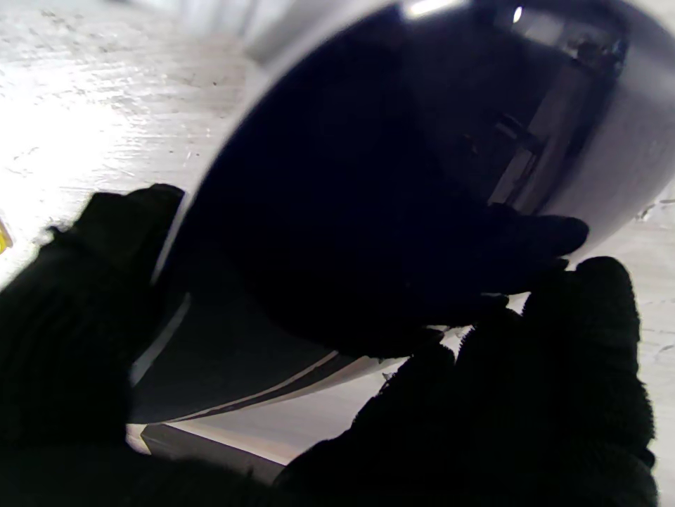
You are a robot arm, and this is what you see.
Work out how far the surface at column 166, row 39 is from the camera's viewpoint.
Answer:
From where the picture was taken, the surface at column 166, row 39 is about 13.8 centimeters away.
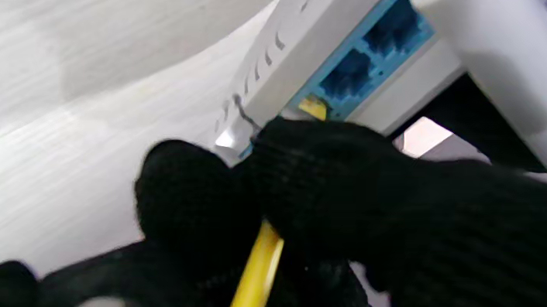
Work out how far the surface at column 83, row 118 is from the camera's viewpoint.
Answer:
From where the picture was taken, the surface at column 83, row 118 is about 18.3 centimeters away.
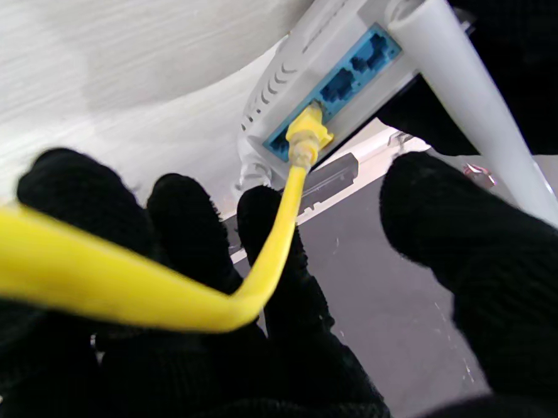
Work out how far the white router at pixel column 294, row 83 is from the camera's viewpoint.
Answer:
From where the picture was taken, the white router at pixel column 294, row 83 is about 13.5 centimeters away.
